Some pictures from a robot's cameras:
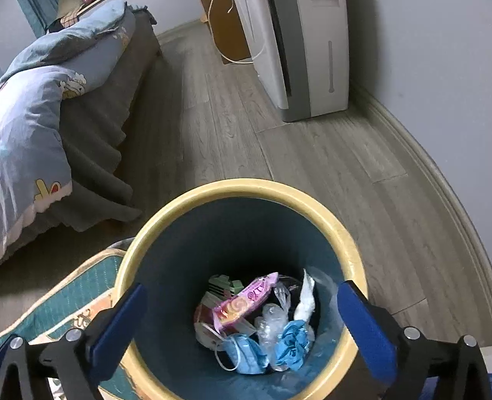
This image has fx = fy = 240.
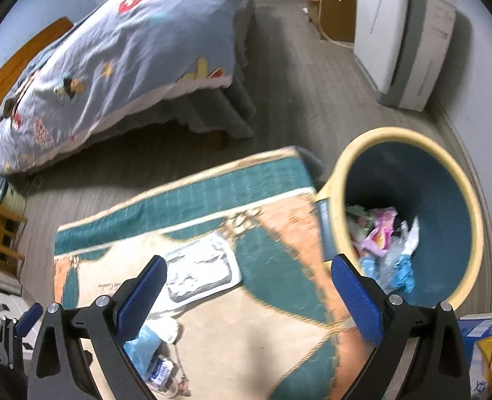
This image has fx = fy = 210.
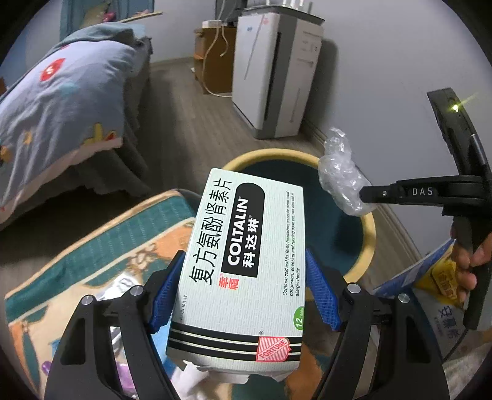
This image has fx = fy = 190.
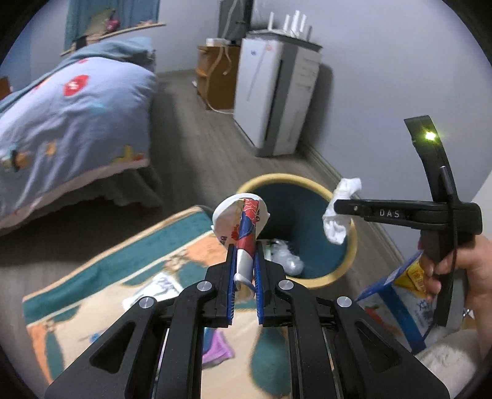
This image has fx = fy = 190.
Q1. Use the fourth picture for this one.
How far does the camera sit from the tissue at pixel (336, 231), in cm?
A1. Estimated at 22.2 cm.

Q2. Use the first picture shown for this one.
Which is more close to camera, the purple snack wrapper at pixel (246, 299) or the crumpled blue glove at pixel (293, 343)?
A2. The nearer one is the crumpled blue glove.

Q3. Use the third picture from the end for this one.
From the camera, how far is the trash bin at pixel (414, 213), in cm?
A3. The depth is 30.0 cm.

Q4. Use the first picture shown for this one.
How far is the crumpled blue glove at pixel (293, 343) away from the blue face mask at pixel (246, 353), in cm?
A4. Close to 7.6 cm.

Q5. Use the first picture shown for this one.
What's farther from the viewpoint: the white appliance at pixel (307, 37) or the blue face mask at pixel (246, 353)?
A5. The white appliance is the farther one.

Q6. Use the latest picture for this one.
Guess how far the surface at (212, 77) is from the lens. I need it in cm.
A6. That's 105.8 cm.

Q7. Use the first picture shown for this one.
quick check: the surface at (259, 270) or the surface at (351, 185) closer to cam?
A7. the surface at (259, 270)

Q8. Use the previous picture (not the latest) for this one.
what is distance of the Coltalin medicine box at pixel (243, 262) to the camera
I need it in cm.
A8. It's 9.8 cm away.

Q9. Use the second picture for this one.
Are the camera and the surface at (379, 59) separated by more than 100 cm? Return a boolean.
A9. False

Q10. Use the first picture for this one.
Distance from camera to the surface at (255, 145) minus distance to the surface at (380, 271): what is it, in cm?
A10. It's 27.5 cm farther away.

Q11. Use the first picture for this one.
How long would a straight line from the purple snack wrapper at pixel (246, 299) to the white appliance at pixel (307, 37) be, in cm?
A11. My estimate is 61.0 cm.

